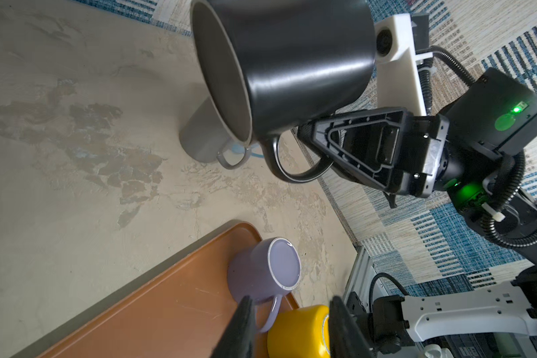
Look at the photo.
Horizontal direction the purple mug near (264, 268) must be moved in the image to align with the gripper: right.
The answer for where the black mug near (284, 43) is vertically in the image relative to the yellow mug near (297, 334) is up.
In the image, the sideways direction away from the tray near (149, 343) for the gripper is right.
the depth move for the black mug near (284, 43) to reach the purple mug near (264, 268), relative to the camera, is farther
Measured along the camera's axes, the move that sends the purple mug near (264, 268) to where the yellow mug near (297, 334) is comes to 47 millimetres to the right, 95 millimetres down and 14 millimetres forward.
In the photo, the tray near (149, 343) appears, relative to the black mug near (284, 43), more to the left.
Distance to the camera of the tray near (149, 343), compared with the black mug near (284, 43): farther.
